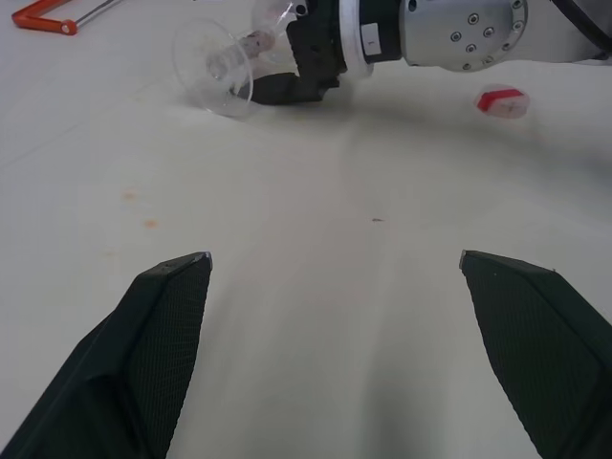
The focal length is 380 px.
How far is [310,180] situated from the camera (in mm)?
239

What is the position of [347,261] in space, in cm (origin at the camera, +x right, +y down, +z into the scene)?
(2.0, 1.5, 19.5)

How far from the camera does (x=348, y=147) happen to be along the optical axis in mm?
265

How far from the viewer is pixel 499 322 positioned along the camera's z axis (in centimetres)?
8.7

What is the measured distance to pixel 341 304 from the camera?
0.178m

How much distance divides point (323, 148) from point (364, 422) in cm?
17.6

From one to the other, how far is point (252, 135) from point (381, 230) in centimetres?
11.8

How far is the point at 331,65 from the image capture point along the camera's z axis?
257 millimetres

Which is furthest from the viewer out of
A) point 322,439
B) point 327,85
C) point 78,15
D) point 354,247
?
point 78,15

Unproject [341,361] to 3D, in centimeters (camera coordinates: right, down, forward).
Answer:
(1.4, 5.4, 15.9)

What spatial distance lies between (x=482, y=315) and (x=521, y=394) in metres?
0.022

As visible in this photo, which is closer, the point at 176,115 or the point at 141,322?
the point at 141,322

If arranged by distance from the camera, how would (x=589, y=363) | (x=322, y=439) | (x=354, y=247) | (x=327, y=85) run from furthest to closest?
(x=327, y=85)
(x=354, y=247)
(x=322, y=439)
(x=589, y=363)

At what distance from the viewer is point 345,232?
209 millimetres

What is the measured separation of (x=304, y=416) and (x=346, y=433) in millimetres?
17

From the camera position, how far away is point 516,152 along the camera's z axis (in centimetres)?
27.7

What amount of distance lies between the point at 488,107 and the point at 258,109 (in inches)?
7.46

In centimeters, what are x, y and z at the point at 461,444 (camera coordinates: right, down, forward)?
(5.7, 7.8, 14.0)

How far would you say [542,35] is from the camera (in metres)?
0.218

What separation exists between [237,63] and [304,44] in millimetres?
60

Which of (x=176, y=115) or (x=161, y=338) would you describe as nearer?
(x=161, y=338)

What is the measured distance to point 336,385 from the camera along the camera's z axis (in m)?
0.152
